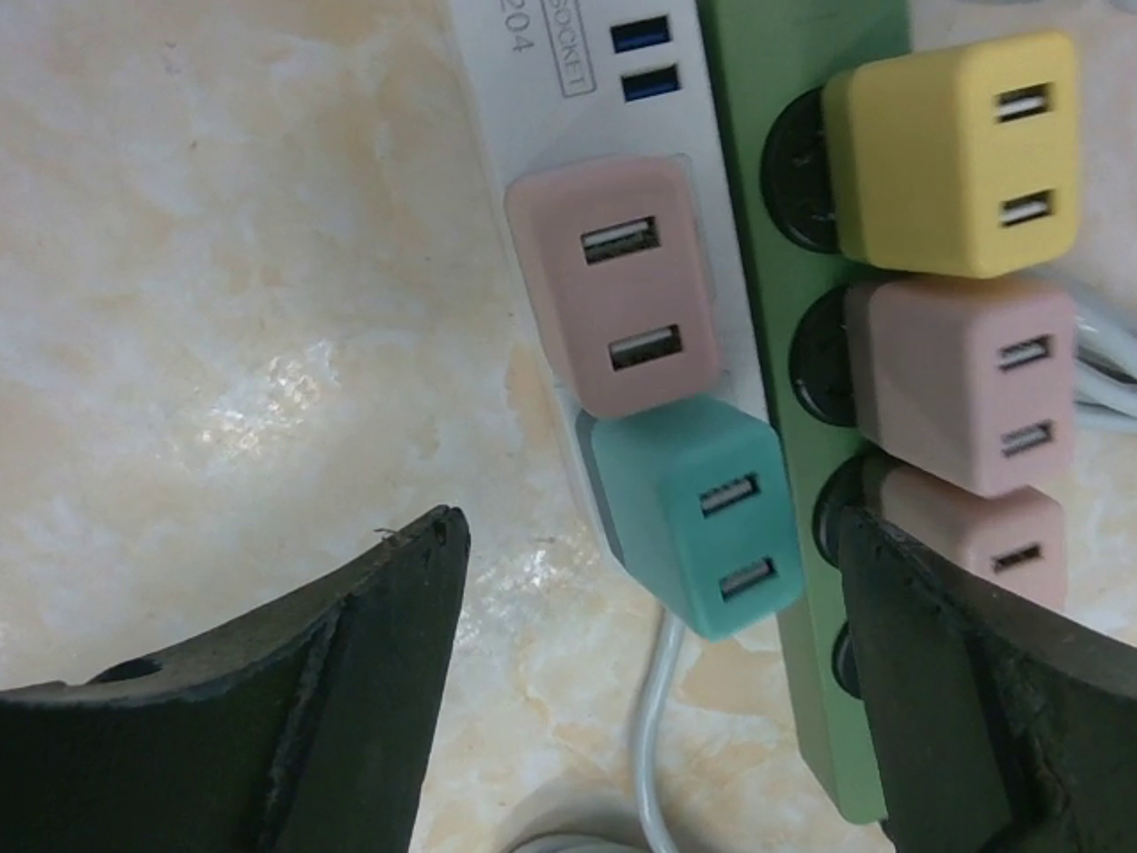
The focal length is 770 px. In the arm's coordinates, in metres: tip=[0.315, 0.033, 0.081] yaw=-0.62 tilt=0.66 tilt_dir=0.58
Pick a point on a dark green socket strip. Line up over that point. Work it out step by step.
Dark green socket strip: pixel (780, 43)
Going straight down, the gripper lands at: (650, 526)
Error right in the image ≈ 0.037 m
Error up in the image ≈ 0.094 m
Image right, in the arm's axes = (cos(yaw), sin(yaw)) = (cos(-0.62), sin(-0.62)) = (0.814, -0.581)
Image up, in the arm's axes = (-sin(yaw), cos(yaw)) = (0.581, 0.814)
Move = error right · image right + error up · image up = 0.037 · (0.814, -0.581) + 0.094 · (0.581, 0.814) = (0.085, 0.055) m
Target = tip + move = (0.315, 0.033) + (0.085, 0.055) = (0.400, 0.088) m
Distance to move = √(0.085² + 0.055²) = 0.101 m
Lined up already (within 0.02 m)? 0.101 ≥ 0.02, so no
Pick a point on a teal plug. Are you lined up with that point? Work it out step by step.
Teal plug: pixel (683, 461)
Going straight down, the gripper lands at: (650, 526)
Error right in the image ≈ 0.002 m
Error up in the image ≈ 0.016 m
Image right, in the arm's axes = (cos(yaw), sin(yaw)) = (cos(-0.62), sin(-0.62)) = (0.814, -0.581)
Image up, in the arm's axes = (-sin(yaw), cos(yaw)) = (0.581, 0.814)
Move = error right · image right + error up · image up = 0.002 · (0.814, -0.581) + 0.016 · (0.581, 0.814) = (0.011, 0.012) m
Target = tip + move = (0.315, 0.033) + (0.011, 0.012) = (0.326, 0.045) m
Distance to move = √(0.011² + 0.012²) = 0.016 m
Lined up (within 0.02 m)? 0.016 < 0.02, so yes
